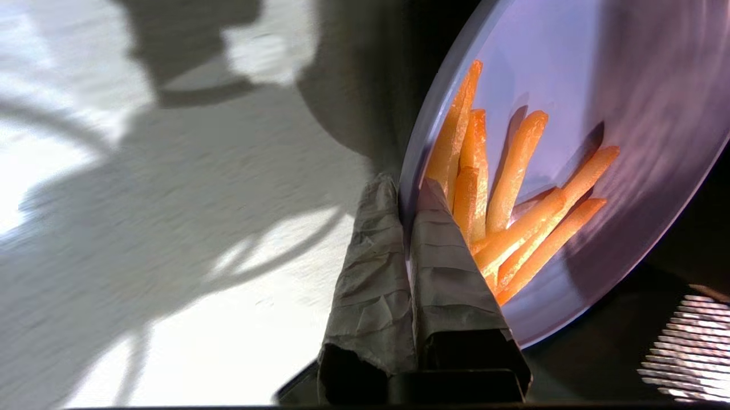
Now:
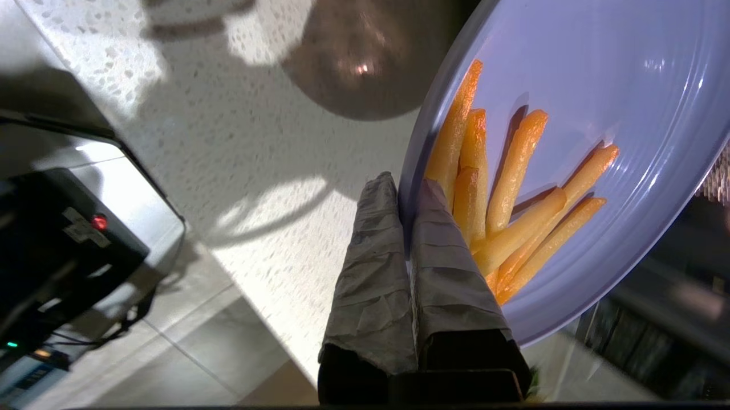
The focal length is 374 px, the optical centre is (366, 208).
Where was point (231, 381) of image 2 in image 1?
out of view
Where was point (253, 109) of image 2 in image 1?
[59, 288]
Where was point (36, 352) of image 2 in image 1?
out of view
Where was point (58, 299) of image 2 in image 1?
out of view
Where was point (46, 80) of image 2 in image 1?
out of view
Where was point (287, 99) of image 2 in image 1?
[118, 264]
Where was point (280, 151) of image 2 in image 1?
[117, 322]
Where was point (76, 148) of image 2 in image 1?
out of view
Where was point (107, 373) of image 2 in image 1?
out of view
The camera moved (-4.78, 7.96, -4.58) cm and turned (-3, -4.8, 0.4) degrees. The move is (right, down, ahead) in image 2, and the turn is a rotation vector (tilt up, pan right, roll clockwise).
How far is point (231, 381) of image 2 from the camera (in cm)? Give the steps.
Match in image 1: out of view, so can't triangulate
Depth ≈ 146.1 cm
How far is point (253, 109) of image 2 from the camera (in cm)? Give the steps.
Match in image 1: (59, 288)
Lens distortion: small
Without the rotation = (59, 288) rotated by (3, 4.8, -0.4) degrees = (111, 265)
Shift in y = 265 − 109 = 156 px
Pixels from centre = 265 − 208 = 57 px
Depth = (focal length × move down − pixels from centre × move ahead) ÷ shift = (374 × 7.96 − 57 × (-4.58)) ÷ 156 = (2977.04 − (-261.06)) ÷ 156 = 3238.1 ÷ 156 = 20.8 cm
